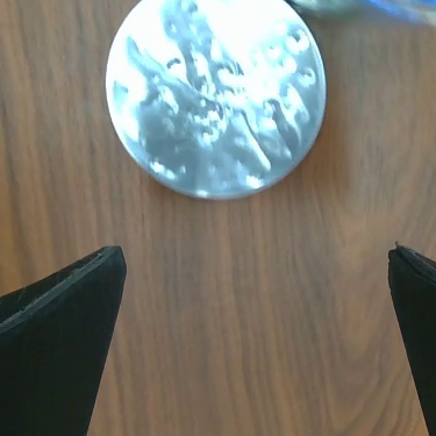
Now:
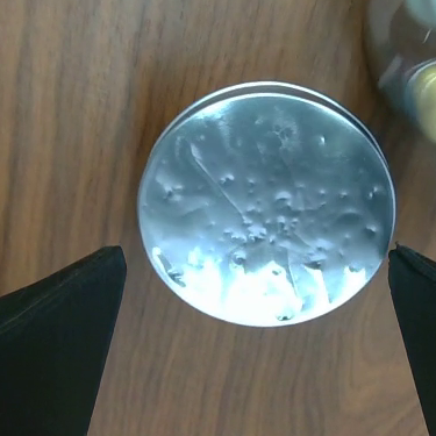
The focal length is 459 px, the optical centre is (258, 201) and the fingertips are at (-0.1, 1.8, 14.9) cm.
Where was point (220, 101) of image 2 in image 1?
out of view
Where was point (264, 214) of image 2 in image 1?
[214, 86]
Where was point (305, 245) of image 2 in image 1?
[256, 105]
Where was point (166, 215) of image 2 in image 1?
[135, 111]
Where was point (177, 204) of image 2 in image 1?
[140, 98]
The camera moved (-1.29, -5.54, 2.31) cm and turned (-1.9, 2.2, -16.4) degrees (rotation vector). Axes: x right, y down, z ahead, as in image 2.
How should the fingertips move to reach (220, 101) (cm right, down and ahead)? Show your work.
Match in image 1: out of view, so can't triangulate
Depth ≈ 13.3 cm
Right of the camera = (x - centre x) · depth / focal length = (220 - 258) · 13.3 / 459 = -1.1 cm
Down from the camera = (y - centre y) · depth / focal length = (101 - 201) · 13.3 / 459 = -2.9 cm
Offset = (right, down, depth) - fingertips = (-1.1, -2.9, 13.3) - (-0.1, 1.8, 14.9) = (-1.0, -4.7, -1.6) cm
Is that point where the fingertips would close? no
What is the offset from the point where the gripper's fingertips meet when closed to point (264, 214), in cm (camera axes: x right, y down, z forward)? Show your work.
Match in image 1: (214, 86)
Lens distortion: small
Without the rotation = (214, 86) rotated by (1.9, -2.2, 16.4) degrees = (233, 59)
Disparity in y = 59 - 214 = -155 px
Pixels from centre = 59 - 201 = -142 px
Depth = (focal length · move down - pixels from centre · move ahead) / disparity = (459 · (-5.54) - (-142) · 2.31) / (-155) = (-2542.86 - (-328.02)) / (-155) = -2214.84 / (-155) = 14.3 cm
Right of the camera = (x - centre x) · depth / focal length = (264 - 258) · 14.3 / 459 = 0.2 cm
Down from the camera = (y - centre y) · depth / focal length = (214 - 201) · 14.3 / 459 = 0.4 cm
Offset = (right, down, depth) - fingertips = (0.2, 0.4, 14.3) - (-0.1, 1.8, 14.9) = (0.3, -1.4, -0.6) cm
Is that point where the fingertips would close? maybe
